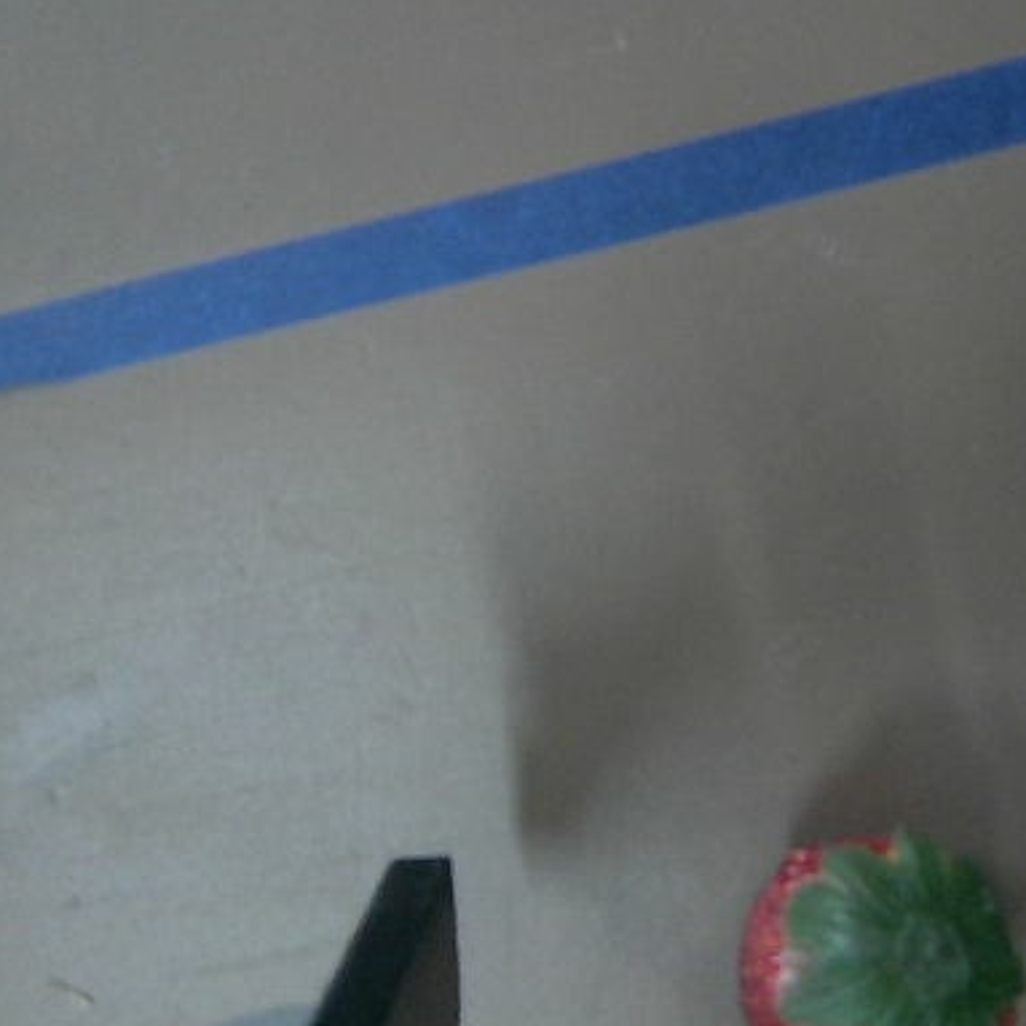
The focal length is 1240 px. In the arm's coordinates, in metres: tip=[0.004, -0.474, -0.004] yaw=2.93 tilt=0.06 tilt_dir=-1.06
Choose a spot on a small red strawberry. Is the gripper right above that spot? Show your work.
Small red strawberry: pixel (877, 968)
Spot straight below the gripper: (770, 899)
Gap right in the image ~ 0.011 m
Gap up in the image ~ 0.002 m
Image right, in the arm's axes = (cos(yaw), sin(yaw)) = (cos(2.93), sin(2.93)) = (-0.978, 0.210)
Image up, in the arm's axes = (-sin(yaw), cos(yaw)) = (-0.210, -0.978)
Move = gap right * image right + gap up * image up = 0.011 * (-0.978, 0.210) + 0.002 * (-0.210, -0.978) = (-0.011, 0.000) m
Target = tip + move = (0.004, -0.474) + (-0.011, 0.000) = (-0.007, -0.474) m
Distance to move = sqrt((-0.011)**2 + 0.000**2) = 0.011 m
Lined up (within 0.02 m)? 0.011 < 0.02, so yes
